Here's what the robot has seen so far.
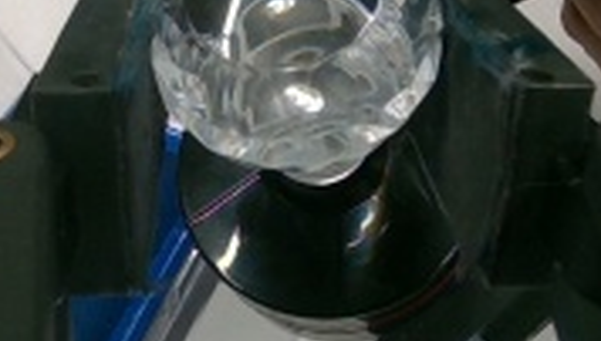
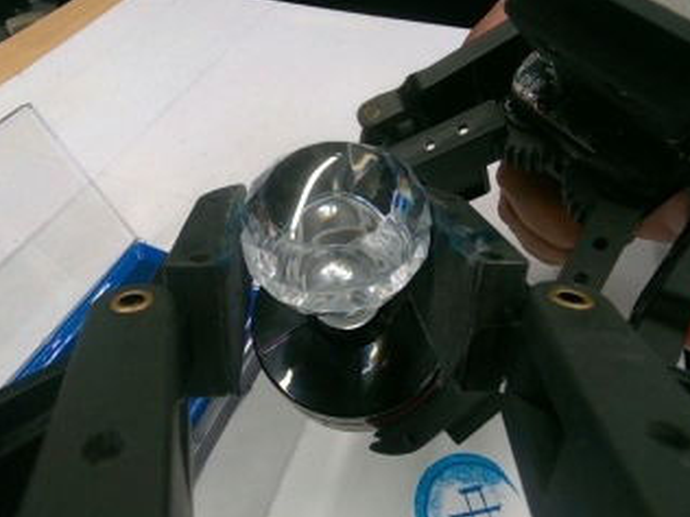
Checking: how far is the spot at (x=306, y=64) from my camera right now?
395 millimetres
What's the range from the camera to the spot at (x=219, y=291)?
79 millimetres
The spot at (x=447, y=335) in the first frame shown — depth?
125 millimetres
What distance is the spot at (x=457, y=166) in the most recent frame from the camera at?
149 millimetres
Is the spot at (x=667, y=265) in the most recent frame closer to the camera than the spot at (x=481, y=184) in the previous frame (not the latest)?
no
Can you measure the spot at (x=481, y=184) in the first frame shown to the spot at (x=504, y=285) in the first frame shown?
13 millimetres
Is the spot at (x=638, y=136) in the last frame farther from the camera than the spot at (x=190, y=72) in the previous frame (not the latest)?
yes
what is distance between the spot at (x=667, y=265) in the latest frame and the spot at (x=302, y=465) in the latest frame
147 millimetres
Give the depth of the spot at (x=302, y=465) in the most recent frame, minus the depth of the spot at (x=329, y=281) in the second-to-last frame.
77 millimetres
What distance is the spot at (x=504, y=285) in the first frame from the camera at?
92 millimetres
